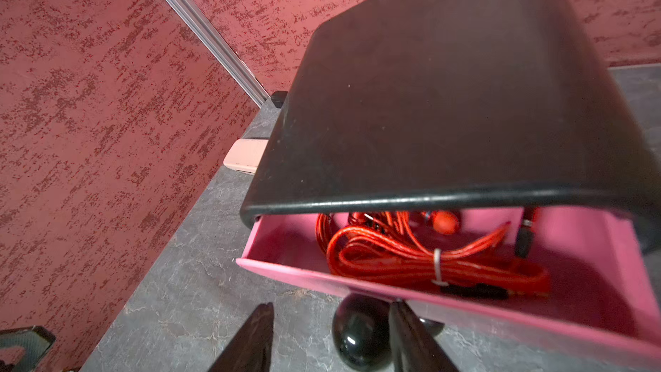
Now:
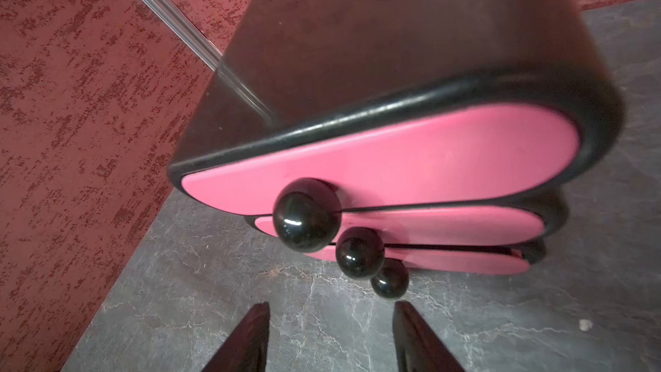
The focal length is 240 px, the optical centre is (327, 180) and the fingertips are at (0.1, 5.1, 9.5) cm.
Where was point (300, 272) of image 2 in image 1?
[327, 295]
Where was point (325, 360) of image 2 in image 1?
out of view
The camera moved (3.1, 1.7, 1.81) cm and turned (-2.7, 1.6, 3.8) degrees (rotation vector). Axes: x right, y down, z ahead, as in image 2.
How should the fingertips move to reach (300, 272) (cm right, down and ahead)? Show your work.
Match in image 1: (327, 295)
Lens distortion: small
With the camera's turn undone = (327, 295) rotated by (2.7, -1.6, -3.8) degrees = (327, 281)
Disparity in x = 327 - 300 = 27 px
Pixels from centre = 327 - 327 = 0 px
Depth = (focal length * move right - pixels from centre * move ahead) / disparity = (240 * 3.1 - 0 * 1.81) / 27 = (744 - 0) / 27 = 744 / 27 = 27.6 cm
Right of the camera: about -3.1 cm
Down from the camera: about 9.9 cm
From the fingertips = (right, down, depth) - fingertips = (-3.1, 9.9, 27.6) - (0.1, 5.1, 9.5) = (-3.2, 4.8, 18.1) cm
Between the fingers? no
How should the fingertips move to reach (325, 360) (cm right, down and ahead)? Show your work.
Match in image 1: out of view, so can't triangulate
Depth by eye: about 22.0 cm
Right of the camera: about -0.1 cm
Down from the camera: about 15.5 cm
From the fingertips = (right, down, depth) - fingertips = (-0.1, 15.5, 22.0) - (0.1, 5.1, 9.5) = (-0.2, 10.4, 12.5) cm
Between the fingers? no
